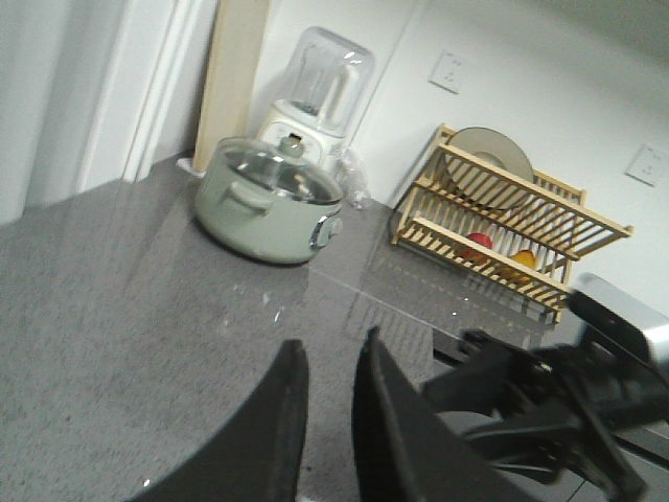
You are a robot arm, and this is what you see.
Q1. Please tell me the depth of the spot at 73,436 as seen from the camera.
A1. The spot at 73,436 lies at roughly 47.2 cm from the camera.

Q2. Checking: how far is the wooden dish rack near 509,222 from my camera right now?
A2. The estimated depth of the wooden dish rack near 509,222 from the camera is 126.0 cm.

Q3. distance from camera to the spot at 533,220?
A3. The image puts the spot at 533,220 at a depth of 125.6 cm.

Q4. I'd like to know the distance between the wooden dish rack near 509,222 and the pale green lidded pot near 268,201.
A4. Measured in 3D, the distance from the wooden dish rack near 509,222 to the pale green lidded pot near 268,201 is 69.1 cm.

Q5. Depth estimate for the pale green lidded pot near 268,201, please.
A5. The camera sees the pale green lidded pot near 268,201 at a depth of 82.0 cm.

